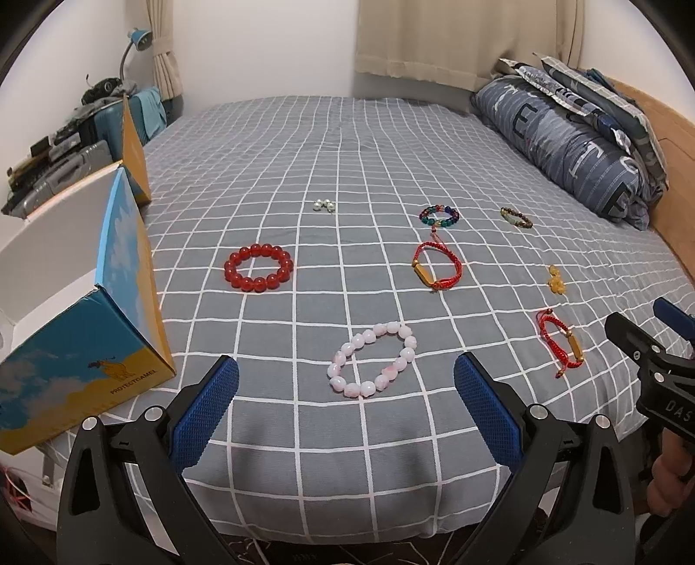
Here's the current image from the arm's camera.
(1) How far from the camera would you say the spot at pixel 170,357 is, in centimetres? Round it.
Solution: 19 centimetres
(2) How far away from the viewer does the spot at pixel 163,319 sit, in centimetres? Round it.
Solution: 22 centimetres
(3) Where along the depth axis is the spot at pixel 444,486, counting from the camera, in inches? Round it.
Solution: 5 inches
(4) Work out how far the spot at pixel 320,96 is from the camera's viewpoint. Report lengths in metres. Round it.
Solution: 0.97 metres
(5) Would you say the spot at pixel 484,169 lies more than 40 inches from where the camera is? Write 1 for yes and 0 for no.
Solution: 0
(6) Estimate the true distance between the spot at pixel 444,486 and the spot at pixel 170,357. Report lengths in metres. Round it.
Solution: 0.24 metres
